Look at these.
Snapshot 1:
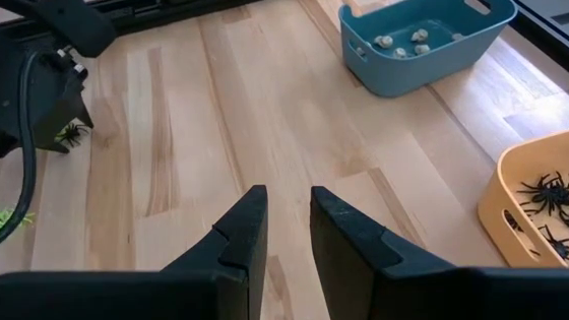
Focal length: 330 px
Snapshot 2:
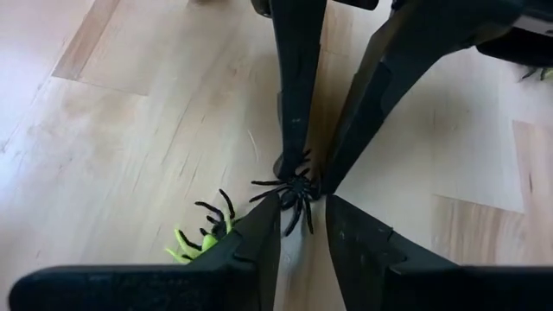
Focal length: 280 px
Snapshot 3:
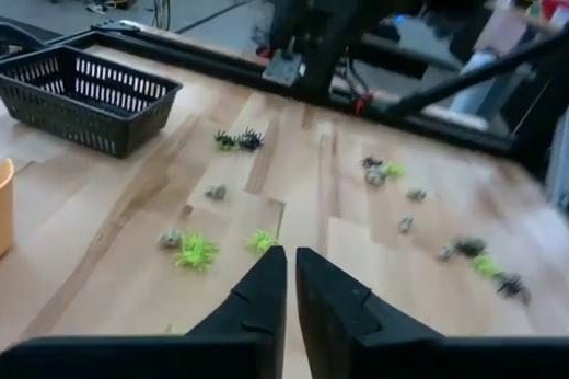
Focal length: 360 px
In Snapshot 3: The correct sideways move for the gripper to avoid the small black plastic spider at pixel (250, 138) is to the right.
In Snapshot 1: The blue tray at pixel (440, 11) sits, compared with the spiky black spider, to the left in the photo.
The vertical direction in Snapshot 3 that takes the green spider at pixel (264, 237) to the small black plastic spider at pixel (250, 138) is up.
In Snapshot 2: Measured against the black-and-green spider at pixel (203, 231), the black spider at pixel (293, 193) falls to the right in the image.
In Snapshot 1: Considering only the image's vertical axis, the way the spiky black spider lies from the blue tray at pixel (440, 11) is down.
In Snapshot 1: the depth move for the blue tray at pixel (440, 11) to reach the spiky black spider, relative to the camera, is closer
